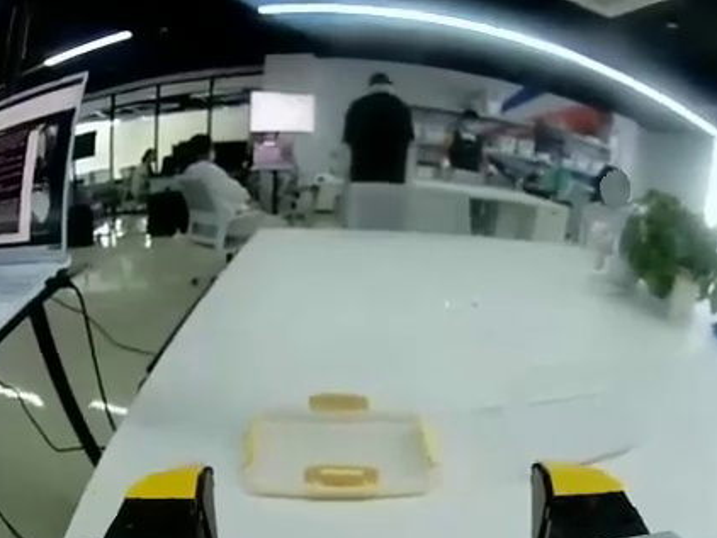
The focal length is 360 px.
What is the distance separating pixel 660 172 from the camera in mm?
3933

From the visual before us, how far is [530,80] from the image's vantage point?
4.26 m

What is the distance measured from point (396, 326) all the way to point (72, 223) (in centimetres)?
453.9

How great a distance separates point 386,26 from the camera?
13.155ft

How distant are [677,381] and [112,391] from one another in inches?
84.88

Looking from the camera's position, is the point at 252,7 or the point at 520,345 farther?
the point at 252,7

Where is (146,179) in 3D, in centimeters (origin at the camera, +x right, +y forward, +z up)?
(-274.2, 401.1, 121.9)

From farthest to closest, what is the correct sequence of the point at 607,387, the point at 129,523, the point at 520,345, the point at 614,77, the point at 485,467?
1. the point at 614,77
2. the point at 520,345
3. the point at 607,387
4. the point at 485,467
5. the point at 129,523

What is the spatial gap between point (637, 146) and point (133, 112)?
7927 millimetres

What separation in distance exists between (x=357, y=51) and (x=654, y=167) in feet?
15.65

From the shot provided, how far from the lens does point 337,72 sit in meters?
4.55

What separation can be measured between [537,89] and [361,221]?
473.1 cm

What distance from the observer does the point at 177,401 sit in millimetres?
355

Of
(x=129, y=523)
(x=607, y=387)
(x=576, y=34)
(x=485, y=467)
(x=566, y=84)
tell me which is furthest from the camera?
(x=566, y=84)

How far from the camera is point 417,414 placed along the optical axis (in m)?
0.36

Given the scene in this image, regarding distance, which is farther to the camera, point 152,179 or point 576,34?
point 152,179

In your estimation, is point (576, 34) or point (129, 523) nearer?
point (129, 523)

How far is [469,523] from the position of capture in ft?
0.75

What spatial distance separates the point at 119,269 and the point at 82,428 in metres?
3.19

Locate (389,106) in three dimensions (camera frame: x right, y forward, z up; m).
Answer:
(0.211, 2.355, 1.154)

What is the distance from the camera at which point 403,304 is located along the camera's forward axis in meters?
0.65

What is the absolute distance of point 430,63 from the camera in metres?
4.39

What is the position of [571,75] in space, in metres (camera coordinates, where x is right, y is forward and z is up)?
(3.064, 4.062, 2.939)
